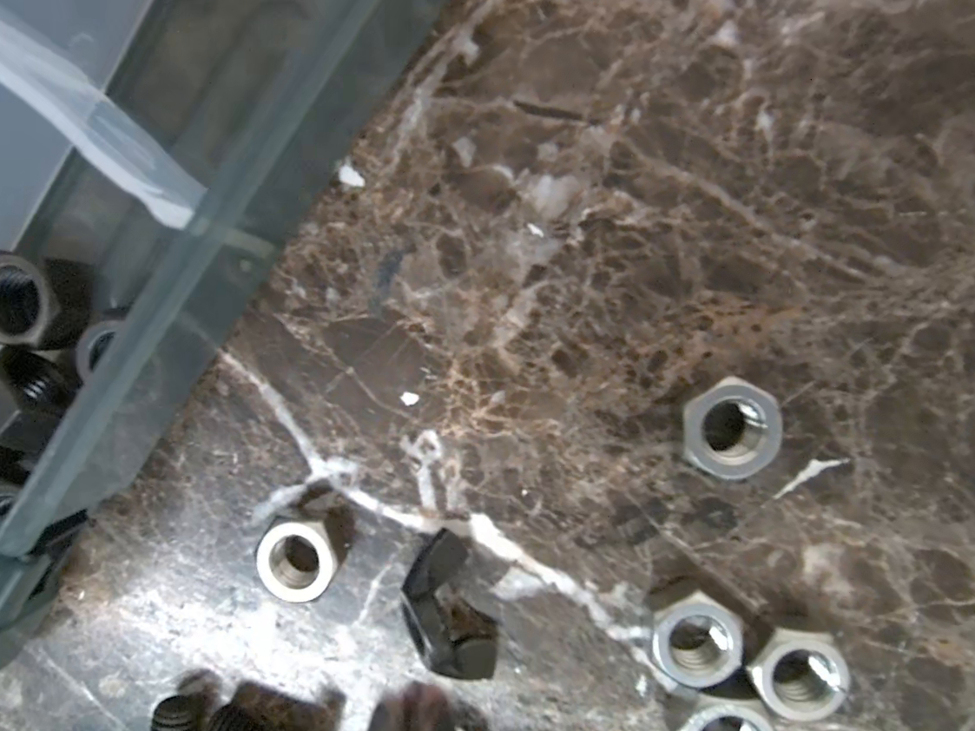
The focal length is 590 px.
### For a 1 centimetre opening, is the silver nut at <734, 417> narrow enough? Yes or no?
No.

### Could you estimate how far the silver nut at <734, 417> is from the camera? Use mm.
About 146 millimetres.

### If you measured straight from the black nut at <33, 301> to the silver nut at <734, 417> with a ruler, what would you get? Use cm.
About 18.7 centimetres.

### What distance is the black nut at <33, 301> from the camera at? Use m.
About 0.161 metres.

